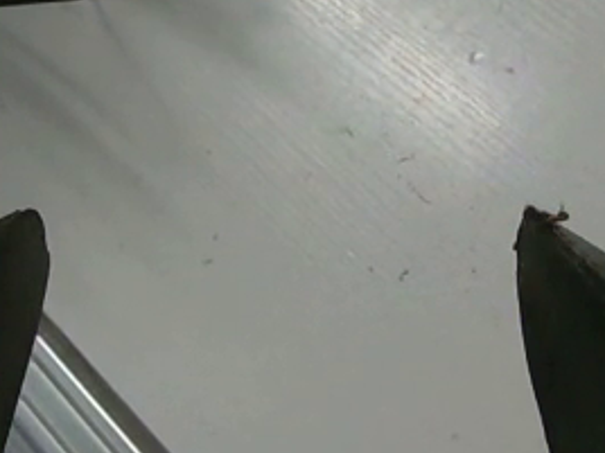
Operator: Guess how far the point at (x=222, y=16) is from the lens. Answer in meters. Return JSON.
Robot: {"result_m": 0.419}
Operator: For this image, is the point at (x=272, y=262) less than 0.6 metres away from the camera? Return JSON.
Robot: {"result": true}
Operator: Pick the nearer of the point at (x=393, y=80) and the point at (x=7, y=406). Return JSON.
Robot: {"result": "point at (x=7, y=406)"}
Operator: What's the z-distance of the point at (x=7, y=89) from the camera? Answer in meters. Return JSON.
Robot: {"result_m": 0.508}
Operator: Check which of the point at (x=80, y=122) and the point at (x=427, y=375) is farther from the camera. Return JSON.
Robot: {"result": "point at (x=80, y=122)"}
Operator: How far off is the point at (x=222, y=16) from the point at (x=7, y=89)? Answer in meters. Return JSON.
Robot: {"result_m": 0.160}
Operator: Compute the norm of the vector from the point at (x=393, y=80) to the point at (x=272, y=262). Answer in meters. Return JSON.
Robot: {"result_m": 0.112}
